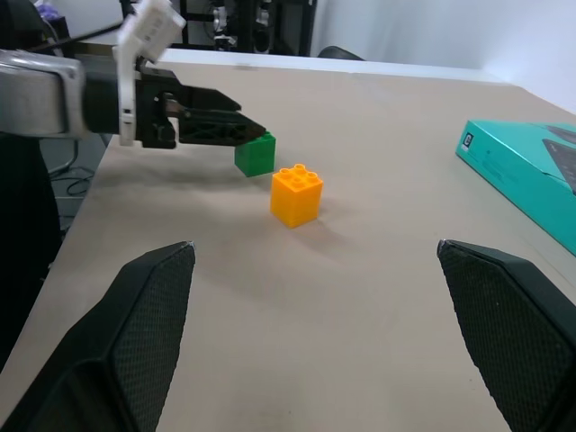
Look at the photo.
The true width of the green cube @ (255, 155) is 4 centimetres.
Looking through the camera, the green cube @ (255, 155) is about 34 centimetres away.
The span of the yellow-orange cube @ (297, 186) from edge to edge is 4 centimetres.
